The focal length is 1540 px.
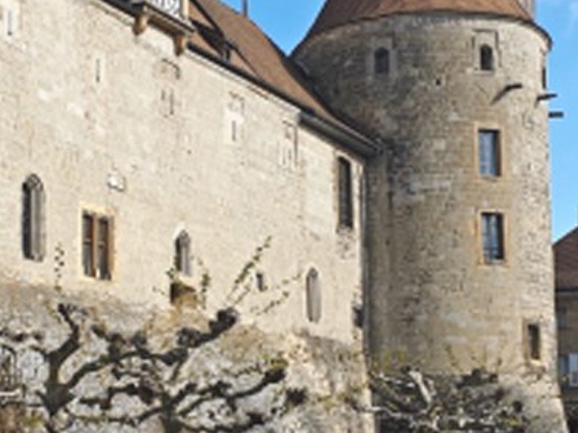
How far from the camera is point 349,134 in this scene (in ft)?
119

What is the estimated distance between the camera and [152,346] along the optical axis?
27.3 metres

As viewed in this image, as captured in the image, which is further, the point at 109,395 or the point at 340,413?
the point at 340,413

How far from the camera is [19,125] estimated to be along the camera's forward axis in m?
23.8

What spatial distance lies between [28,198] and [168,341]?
3713 mm

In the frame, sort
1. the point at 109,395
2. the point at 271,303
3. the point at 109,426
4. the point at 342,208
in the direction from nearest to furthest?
the point at 109,395
the point at 109,426
the point at 271,303
the point at 342,208

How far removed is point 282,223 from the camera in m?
33.4

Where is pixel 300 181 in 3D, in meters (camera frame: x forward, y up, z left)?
(34.48, 0.77, -0.25)

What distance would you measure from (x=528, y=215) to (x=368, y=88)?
16.1 ft

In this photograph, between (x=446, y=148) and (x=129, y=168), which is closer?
(x=129, y=168)

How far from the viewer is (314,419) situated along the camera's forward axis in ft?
111

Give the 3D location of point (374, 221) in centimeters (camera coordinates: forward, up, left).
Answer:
(3778, -12, -204)

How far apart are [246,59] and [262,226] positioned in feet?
13.8

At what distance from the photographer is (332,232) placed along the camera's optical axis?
35905 millimetres

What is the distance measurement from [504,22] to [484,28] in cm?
69

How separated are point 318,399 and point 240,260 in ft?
11.3

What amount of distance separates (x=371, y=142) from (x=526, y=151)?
3.90m

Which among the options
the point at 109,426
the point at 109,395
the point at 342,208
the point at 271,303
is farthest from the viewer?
the point at 342,208

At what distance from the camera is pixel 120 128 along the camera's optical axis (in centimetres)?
2711

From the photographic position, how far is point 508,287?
37292 mm

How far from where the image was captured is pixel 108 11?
1063 inches

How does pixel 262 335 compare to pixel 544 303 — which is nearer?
pixel 262 335

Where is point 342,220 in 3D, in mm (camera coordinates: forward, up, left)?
(36707, -84, -1233)
